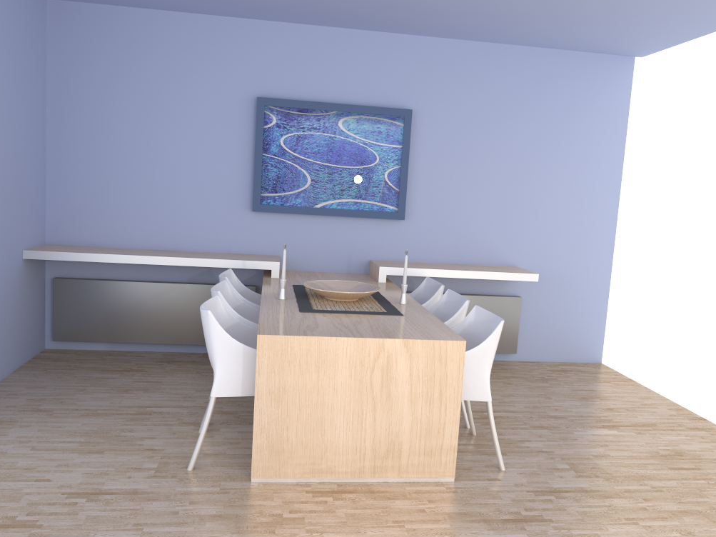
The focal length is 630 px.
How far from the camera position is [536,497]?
10.00 ft

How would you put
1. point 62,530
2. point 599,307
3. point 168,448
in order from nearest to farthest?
point 62,530 < point 168,448 < point 599,307

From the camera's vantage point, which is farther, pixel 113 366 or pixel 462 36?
pixel 462 36

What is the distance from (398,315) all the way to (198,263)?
1.82 meters

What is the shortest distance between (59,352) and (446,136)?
3579 millimetres

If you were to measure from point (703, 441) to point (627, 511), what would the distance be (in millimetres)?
1314

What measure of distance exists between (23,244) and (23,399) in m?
1.20

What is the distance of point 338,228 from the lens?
5.27 meters

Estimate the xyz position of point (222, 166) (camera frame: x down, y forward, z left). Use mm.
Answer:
(-823, 5082, 1089)

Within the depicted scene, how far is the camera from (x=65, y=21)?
15.7 feet

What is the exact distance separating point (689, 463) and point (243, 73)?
410 centimetres

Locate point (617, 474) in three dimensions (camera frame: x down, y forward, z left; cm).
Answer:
(109, 337, -138)

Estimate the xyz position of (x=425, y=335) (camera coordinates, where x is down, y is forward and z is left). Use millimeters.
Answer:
(333, 3125, -331)

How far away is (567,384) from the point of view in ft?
16.4

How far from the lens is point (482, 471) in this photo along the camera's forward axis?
10.8 feet

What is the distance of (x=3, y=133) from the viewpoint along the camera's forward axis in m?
4.10

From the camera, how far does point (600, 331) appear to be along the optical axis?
5.71 metres

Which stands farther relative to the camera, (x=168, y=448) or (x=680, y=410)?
(x=680, y=410)

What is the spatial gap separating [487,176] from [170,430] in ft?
10.8

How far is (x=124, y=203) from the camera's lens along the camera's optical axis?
502 cm

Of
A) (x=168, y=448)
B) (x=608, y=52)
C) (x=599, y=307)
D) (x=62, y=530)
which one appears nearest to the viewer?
(x=62, y=530)

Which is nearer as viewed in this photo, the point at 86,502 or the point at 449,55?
the point at 86,502

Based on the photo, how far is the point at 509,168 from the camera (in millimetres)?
5400
